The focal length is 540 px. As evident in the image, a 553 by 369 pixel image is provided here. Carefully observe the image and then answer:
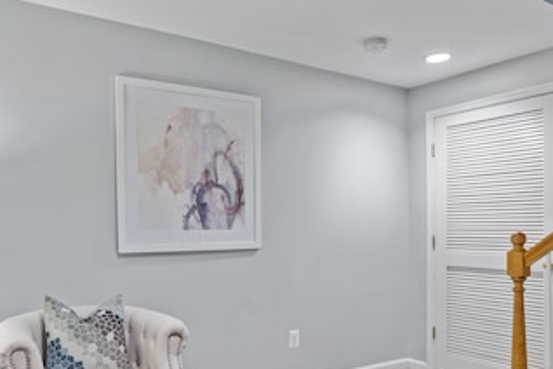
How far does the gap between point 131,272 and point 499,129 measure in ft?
9.05

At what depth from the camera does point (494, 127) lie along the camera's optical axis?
4.11 metres

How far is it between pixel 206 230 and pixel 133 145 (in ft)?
2.30

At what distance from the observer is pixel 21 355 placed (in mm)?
2003

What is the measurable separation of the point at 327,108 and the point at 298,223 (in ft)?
2.95

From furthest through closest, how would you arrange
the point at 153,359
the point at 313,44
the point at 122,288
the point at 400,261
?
the point at 400,261
the point at 313,44
the point at 122,288
the point at 153,359

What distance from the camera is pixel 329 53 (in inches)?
149

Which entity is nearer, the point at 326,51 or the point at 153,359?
the point at 153,359

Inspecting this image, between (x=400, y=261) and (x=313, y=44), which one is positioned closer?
(x=313, y=44)

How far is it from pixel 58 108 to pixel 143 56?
62cm

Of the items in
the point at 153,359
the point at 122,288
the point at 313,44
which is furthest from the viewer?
the point at 313,44

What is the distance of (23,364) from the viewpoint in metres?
2.00

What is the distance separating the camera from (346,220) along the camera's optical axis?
421cm

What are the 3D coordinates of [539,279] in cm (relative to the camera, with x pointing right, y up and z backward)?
(176, -66, -383)

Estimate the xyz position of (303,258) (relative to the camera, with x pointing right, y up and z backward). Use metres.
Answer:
(0.18, -0.54, -3.92)

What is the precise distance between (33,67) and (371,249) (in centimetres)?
278

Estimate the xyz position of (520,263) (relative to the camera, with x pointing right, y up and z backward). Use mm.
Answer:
(1174, -396, -2745)

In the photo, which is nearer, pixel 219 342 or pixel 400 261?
pixel 219 342

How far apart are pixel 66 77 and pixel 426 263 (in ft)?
9.99

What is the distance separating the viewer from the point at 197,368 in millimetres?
3287

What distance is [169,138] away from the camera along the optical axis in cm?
326

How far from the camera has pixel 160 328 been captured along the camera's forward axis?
245 centimetres

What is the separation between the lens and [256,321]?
142 inches
